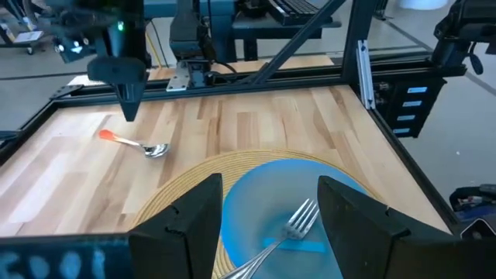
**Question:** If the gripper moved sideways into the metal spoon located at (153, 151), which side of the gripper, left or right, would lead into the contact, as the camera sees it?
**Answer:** Left

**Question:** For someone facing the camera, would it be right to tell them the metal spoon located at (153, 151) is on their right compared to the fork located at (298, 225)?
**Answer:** Yes

